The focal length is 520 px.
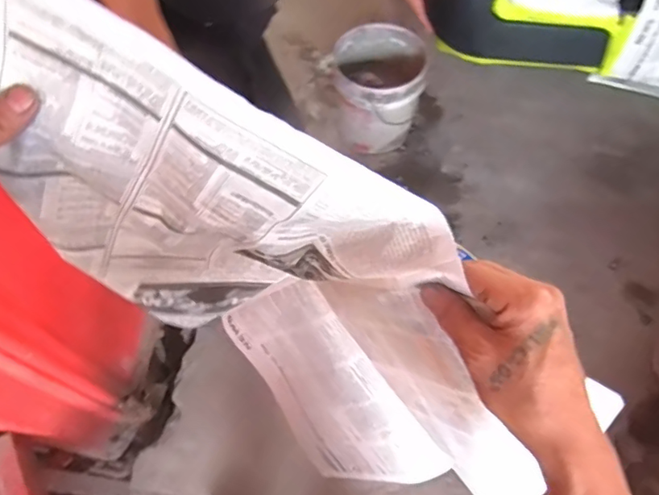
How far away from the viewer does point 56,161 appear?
1.201 feet

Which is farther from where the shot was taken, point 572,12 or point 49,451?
point 49,451

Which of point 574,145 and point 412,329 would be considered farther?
point 574,145

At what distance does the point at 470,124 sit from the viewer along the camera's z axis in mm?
1752

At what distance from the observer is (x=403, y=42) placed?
164.4cm

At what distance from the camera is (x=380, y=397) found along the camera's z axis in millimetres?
645

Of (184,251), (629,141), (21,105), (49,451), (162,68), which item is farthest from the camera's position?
(629,141)

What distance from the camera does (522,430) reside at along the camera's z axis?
308 mm

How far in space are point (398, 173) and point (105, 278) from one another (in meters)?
1.317

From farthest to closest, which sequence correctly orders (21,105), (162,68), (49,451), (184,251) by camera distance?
(49,451)
(184,251)
(21,105)
(162,68)

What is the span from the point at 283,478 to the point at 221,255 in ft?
3.287

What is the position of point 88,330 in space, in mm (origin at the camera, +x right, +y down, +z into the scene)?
(-488, 169, 1046)

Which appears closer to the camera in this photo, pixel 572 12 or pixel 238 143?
pixel 238 143

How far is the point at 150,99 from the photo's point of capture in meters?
0.309

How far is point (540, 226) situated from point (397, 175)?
1.653 ft

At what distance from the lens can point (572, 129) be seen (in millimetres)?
1708

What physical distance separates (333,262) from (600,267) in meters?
1.464

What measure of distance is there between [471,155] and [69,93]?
1.568 m

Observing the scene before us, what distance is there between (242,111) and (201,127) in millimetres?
32

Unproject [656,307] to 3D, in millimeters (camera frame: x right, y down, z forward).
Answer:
(906, 166, 1435)

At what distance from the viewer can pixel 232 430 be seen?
1.389 meters

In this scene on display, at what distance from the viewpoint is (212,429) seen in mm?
1386

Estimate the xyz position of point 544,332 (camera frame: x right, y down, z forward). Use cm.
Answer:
(12.6, 5.0, 30.5)
